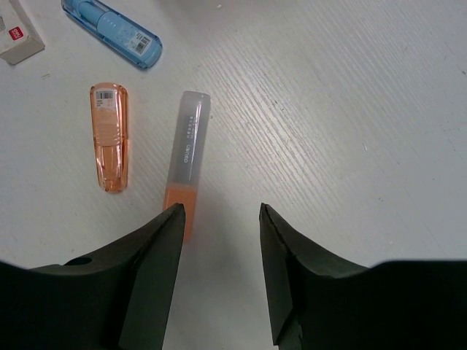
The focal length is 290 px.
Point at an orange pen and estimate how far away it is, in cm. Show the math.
Position in the image: (111, 136)
Edge pixels: (108, 83), (113, 192)
Size in the image = √((113 - 108)² + (192 - 83)²) = 109 px
Actual size ≈ 8.5 cm
Distance = focal length · actual size / size in the image = 290 · 8.5 / 109 = 22.6 cm
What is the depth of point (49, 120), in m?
0.233
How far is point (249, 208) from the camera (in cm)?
23.6
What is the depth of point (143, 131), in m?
0.234
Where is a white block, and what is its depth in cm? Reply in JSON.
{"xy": [18, 40], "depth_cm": 21.5}
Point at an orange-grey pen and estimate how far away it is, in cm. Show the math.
Position in the image: (186, 164)
Edge pixels: (170, 163), (200, 168)
Size in the image = √((200 - 170)² + (168 - 163)²) = 30 px
Actual size ≈ 2.3 cm
Distance = focal length · actual size / size in the image = 290 · 2.3 / 30 = 22.2 cm
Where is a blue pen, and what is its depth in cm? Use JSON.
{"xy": [111, 30], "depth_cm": 21.8}
